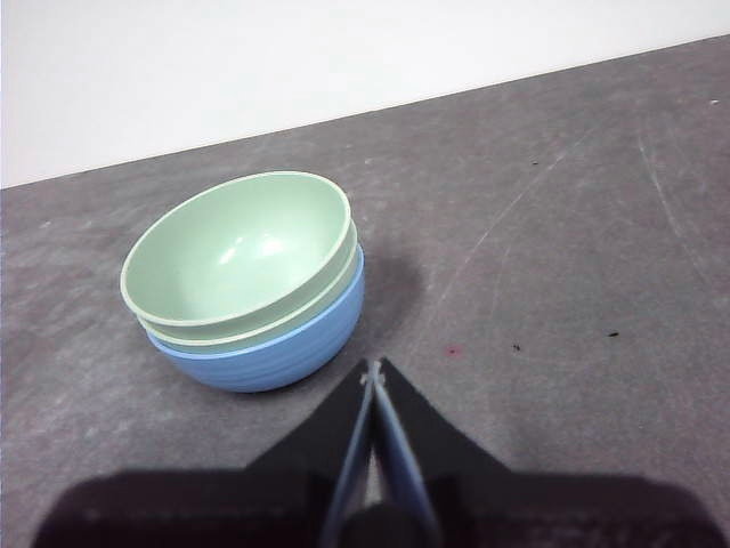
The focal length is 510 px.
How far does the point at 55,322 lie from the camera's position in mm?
445

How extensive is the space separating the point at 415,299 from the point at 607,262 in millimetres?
130

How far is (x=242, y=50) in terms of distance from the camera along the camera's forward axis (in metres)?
0.710

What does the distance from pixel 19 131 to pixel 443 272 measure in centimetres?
75.6

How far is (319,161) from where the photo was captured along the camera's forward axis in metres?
0.626

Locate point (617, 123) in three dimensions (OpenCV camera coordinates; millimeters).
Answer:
(244, -149, 519)

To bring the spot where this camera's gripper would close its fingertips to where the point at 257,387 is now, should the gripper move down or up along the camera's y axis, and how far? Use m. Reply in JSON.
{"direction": "down", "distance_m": 0.039}

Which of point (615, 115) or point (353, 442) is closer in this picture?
point (353, 442)

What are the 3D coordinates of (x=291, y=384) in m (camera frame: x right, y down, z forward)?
(-0.051, 0.069, 0.317)

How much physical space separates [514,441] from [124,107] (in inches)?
29.52

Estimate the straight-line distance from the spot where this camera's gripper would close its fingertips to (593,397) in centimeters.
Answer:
17.1

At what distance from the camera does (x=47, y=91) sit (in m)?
0.755

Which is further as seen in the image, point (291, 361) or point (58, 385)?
point (58, 385)

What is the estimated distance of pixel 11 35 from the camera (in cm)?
71.0

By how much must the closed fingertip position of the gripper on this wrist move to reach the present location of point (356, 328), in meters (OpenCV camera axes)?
(-0.012, 0.012, 0.214)

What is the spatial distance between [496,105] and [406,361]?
444 mm

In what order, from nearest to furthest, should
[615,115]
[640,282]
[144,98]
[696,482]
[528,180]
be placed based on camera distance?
1. [696,482]
2. [640,282]
3. [528,180]
4. [615,115]
5. [144,98]

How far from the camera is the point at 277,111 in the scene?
2.482 ft

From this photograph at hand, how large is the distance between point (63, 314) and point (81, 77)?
0.451 meters

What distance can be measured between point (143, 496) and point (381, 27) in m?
0.720

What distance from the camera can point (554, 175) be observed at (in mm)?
460

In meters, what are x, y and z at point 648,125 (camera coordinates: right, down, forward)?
(0.265, -0.143, 0.500)

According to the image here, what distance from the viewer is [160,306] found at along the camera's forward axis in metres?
0.317

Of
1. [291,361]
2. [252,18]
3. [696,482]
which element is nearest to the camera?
[696,482]

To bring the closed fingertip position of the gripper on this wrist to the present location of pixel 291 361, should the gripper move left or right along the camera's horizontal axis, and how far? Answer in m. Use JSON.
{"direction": "left", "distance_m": 0.044}

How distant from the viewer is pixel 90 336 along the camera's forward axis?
0.414 m
